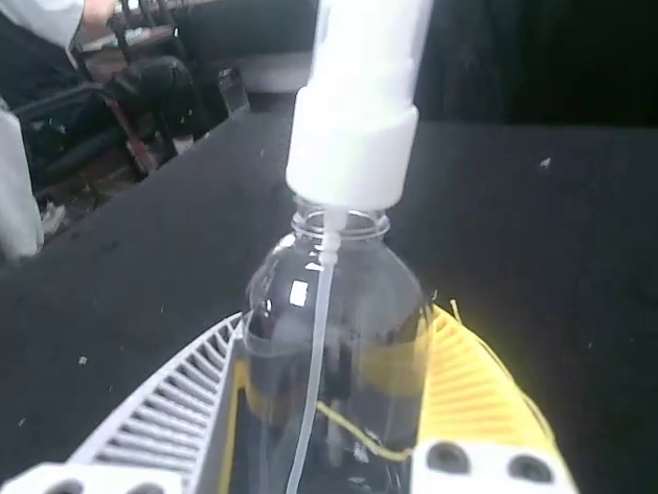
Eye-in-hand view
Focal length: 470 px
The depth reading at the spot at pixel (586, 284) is 25.3 centimetres.
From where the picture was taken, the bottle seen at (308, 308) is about 9.7 centimetres away.
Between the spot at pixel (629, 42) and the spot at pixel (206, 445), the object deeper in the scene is the spot at pixel (629, 42).
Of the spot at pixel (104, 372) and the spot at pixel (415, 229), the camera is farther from the spot at pixel (415, 229).
